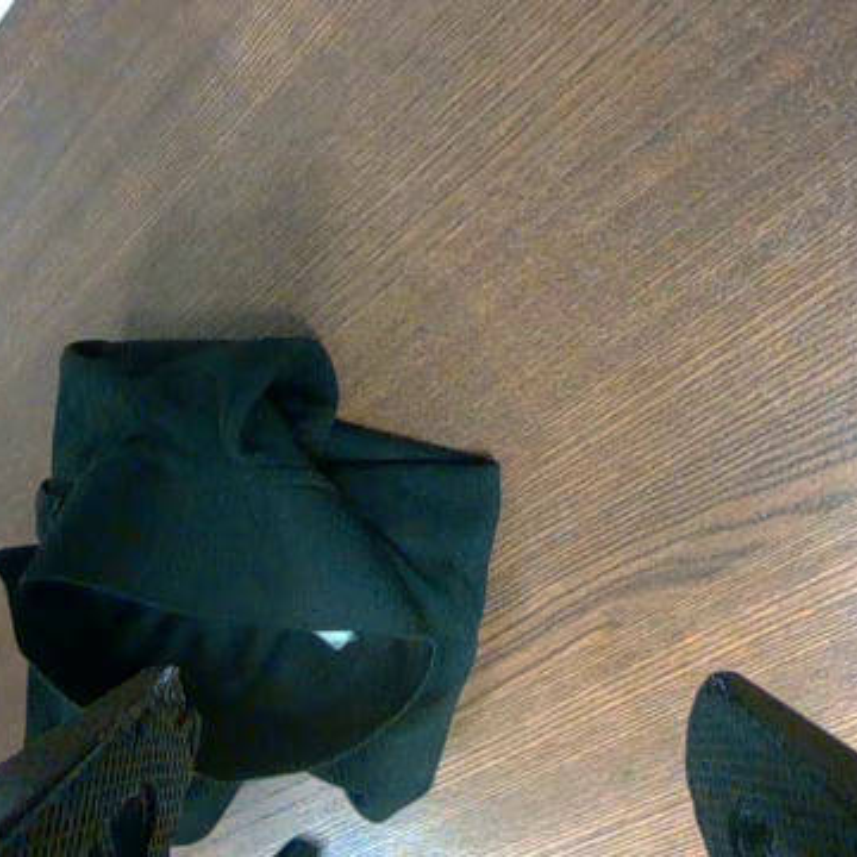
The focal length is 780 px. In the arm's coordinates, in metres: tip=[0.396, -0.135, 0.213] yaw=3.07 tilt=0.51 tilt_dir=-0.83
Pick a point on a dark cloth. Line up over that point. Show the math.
Dark cloth: at (251, 524)
Going straight down, the gripper lands at: (656, 472)
Gap right in the picture ≈ -0.146 m
Gap up in the picture ≈ -0.021 m
Picture right, in the arm's axes = (cos(yaw), sin(yaw)) = (cos(3.07), sin(3.07)) = (-0.997, 0.072)
Picture up, in the arm's axes = (-sin(yaw), cos(yaw)) = (-0.072, -0.997)
Move = gap right · picture right + gap up · picture up = -0.146 · (-0.997, 0.072) + (-0.021) · (-0.072, -0.997) = (0.147, 0.010) m
New position = tip + move = (0.396, -0.135) + (0.147, 0.010) = (0.543, -0.125) m
Distance to move = √(0.147² + 0.010²) = 0.147 m
Lined up to begin with (within 0.02 m)? 0.147 ≥ 0.02, so no
